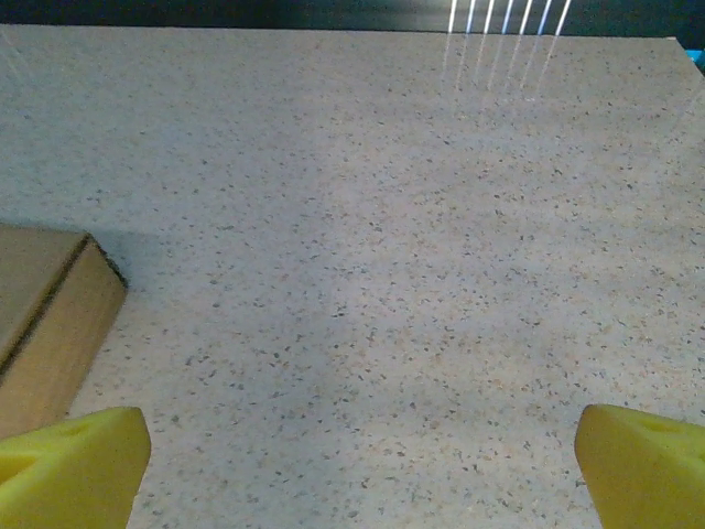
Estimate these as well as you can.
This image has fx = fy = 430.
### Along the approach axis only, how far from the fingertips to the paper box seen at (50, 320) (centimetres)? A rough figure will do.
Estimated 10 centimetres.

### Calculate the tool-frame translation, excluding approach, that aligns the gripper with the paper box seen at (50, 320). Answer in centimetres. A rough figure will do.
The gripper should go 15 centimetres left and 4 centimetres down.

